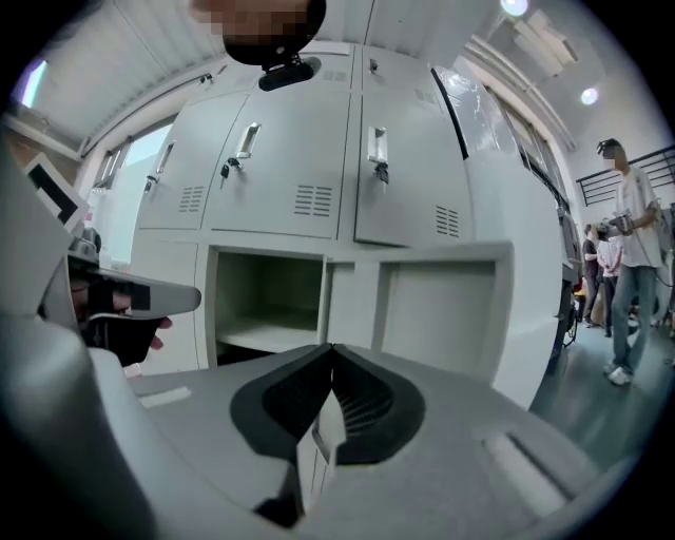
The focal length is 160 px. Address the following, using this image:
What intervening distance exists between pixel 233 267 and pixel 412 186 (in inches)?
19.08

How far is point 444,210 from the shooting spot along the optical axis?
298 mm

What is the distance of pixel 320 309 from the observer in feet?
0.925

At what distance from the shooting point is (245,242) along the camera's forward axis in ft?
0.900

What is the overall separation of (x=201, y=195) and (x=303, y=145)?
0.246 m

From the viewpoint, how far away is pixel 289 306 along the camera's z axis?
67.0 centimetres

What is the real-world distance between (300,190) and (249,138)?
0.194 metres

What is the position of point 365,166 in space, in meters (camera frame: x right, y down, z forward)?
(0.060, -0.203, 0.287)

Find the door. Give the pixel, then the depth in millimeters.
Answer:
(437, 311), 108 millimeters

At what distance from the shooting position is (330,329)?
0.890ft

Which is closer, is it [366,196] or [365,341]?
[365,341]

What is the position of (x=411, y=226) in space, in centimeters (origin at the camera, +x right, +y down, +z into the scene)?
(14.9, -8.0, 29.0)

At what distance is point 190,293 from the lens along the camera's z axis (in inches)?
5.03

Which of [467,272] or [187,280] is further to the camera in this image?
[187,280]

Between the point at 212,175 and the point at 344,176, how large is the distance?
0.291 metres

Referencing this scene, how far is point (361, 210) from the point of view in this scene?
0.284 m

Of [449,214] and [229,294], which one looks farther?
[229,294]

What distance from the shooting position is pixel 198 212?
0.886ft
